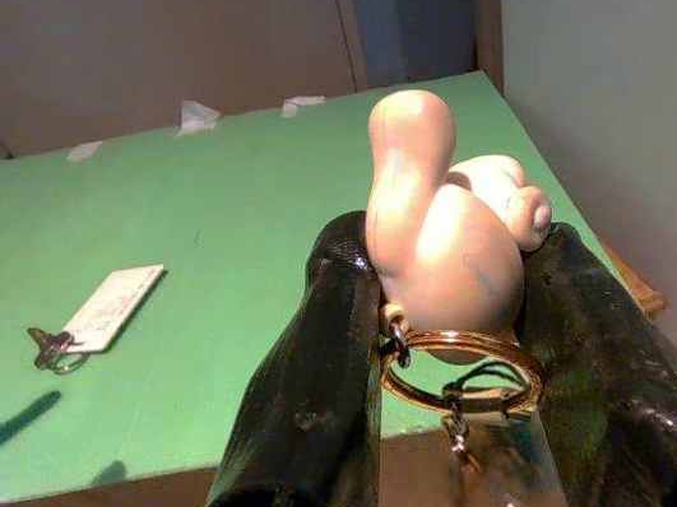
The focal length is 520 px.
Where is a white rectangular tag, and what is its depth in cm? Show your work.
Pixel: (97, 322)
Edges: (73, 352), (141, 266)
Apparent size = sqrt((141 - 73)^2 + (352 - 266)^2) = 110 px
Physical size ≈ 7.5 cm
Depth = focal length * physical size / apparent size = 520 * 7.5 / 110 = 35.5 cm
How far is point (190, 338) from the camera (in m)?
0.306
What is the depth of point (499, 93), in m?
0.547
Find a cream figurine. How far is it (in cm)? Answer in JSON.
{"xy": [449, 227], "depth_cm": 7.7}
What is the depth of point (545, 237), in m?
0.089
